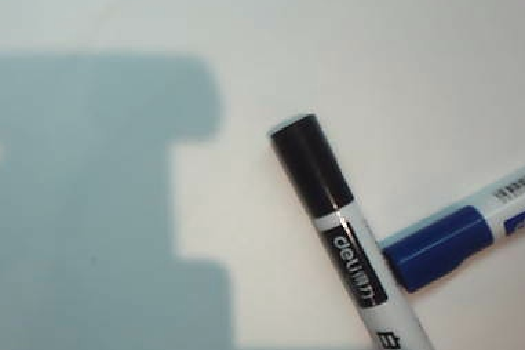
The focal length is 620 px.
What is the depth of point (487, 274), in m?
0.211
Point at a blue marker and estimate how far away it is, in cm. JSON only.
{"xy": [431, 247], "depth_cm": 19.5}
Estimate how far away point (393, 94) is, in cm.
20.9
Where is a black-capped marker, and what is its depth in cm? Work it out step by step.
Location: (302, 149)
Edges: (370, 333), (412, 312)
Apparent size = sqrt((412 - 370)^2 + (333 - 312)^2) = 47 px
Real size: about 1.5 cm
Distance from the camera = focal length * real size / apparent size = 620 * 1.5 / 47 = 19.8 cm
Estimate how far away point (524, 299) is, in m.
0.211
